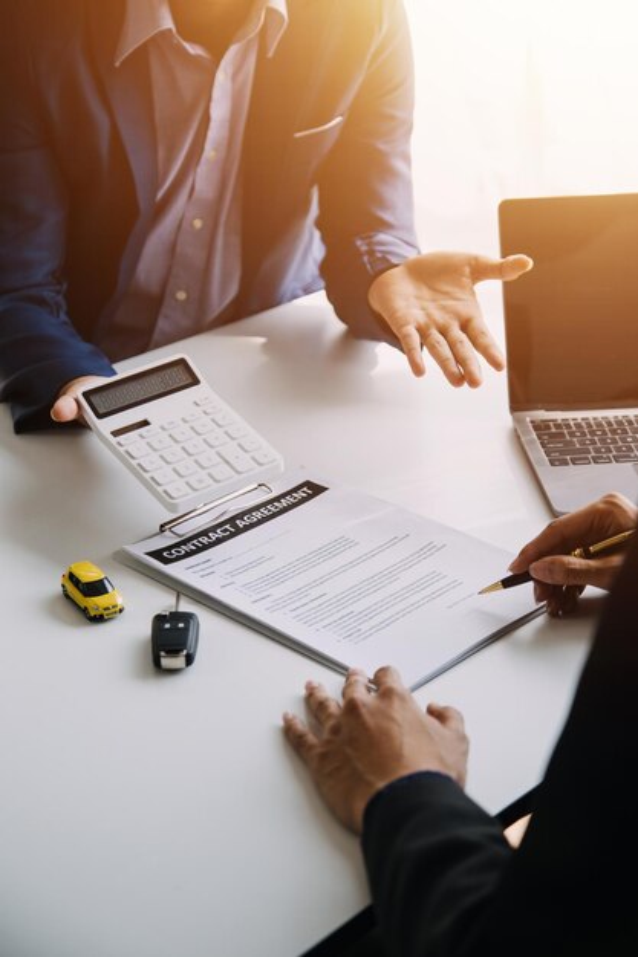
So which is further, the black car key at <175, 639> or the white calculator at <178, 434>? The white calculator.
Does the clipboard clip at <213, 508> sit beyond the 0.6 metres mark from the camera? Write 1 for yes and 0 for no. 1
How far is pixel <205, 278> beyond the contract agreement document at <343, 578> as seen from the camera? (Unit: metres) 0.64 metres.
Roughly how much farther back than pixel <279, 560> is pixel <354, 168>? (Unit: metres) 0.54 metres.
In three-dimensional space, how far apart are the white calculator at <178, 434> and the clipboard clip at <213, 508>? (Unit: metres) 0.08 metres.
